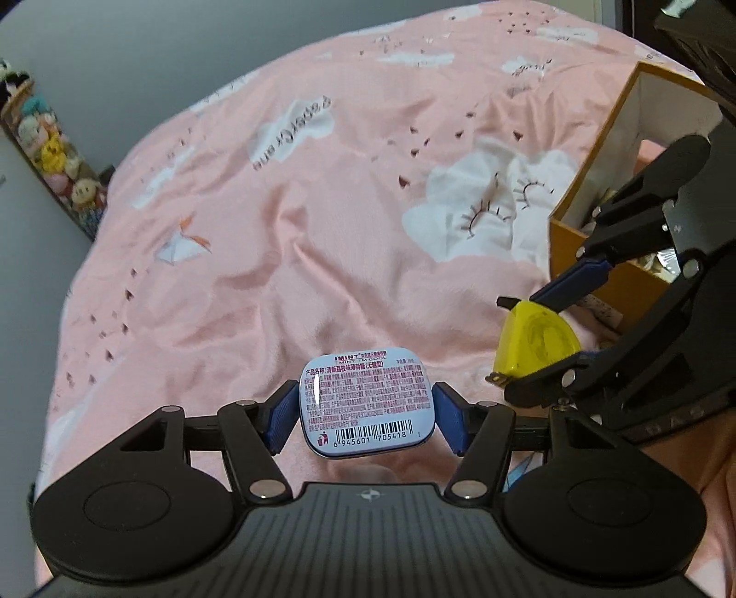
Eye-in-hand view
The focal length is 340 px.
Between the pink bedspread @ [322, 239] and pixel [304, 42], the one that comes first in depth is the pink bedspread @ [322, 239].
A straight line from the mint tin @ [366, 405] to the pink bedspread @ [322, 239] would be 21 cm long.
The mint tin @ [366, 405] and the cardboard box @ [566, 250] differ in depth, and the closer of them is the mint tin.
